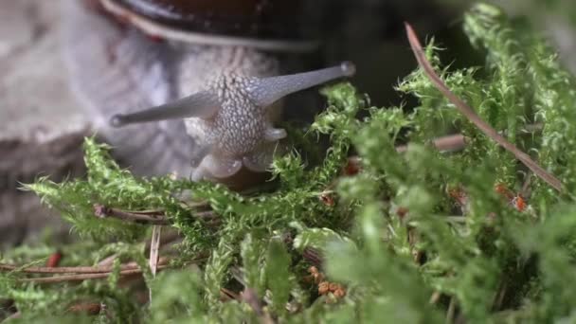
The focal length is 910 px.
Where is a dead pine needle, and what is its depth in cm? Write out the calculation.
Location: (474, 114)
Edges: (405, 27), (561, 189)
Span in the image = √((561 - 405)² + (189 - 27)²) = 225 px
Physical span ≈ 3.7 cm
Distance = focal length · physical span / span in the image = 910 · 3.7 / 225 = 15.0 cm
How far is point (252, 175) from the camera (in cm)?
17.2
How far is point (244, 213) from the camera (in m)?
0.146
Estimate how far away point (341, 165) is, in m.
0.157
